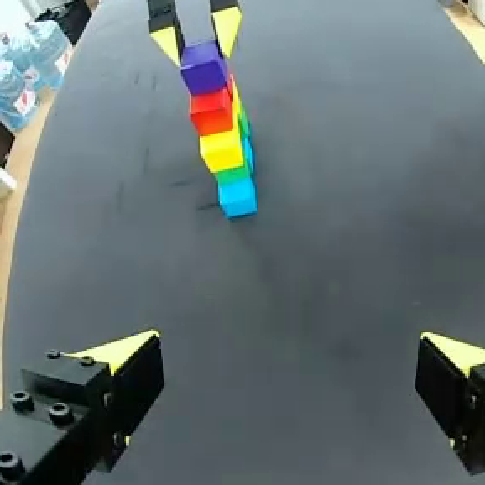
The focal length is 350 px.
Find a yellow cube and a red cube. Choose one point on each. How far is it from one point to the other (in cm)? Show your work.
Yellow cube: pixel (222, 150), depth: about 28.3 cm
Red cube: pixel (210, 108), depth: about 26.7 cm
Gap across the image: about 3.2 cm
Depth gap = 28.3 - 26.7 = 1.6 cm
Distance = sqrt(gap across the image^2 + depth gap^2) = sqrt(3.2^2 + 1.6^2) = 3.6 cm
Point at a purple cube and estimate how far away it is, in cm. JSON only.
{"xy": [202, 59], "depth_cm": 24.6}
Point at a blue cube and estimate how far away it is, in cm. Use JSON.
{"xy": [235, 193], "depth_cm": 32.9}
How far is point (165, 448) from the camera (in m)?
0.253
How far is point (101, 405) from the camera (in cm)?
6.5
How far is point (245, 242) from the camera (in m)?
0.339
